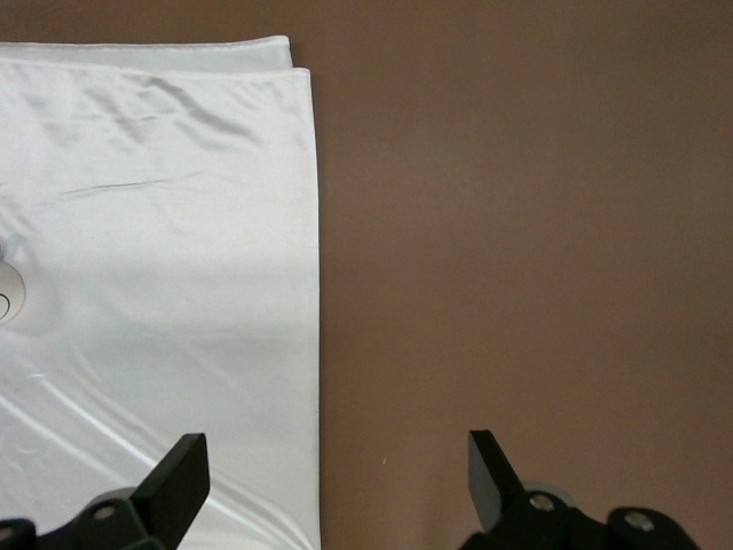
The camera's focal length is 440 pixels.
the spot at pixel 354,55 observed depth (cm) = 55
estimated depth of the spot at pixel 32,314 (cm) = 58
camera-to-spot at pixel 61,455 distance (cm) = 60
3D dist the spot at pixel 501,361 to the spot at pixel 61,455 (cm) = 62
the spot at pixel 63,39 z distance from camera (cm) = 53
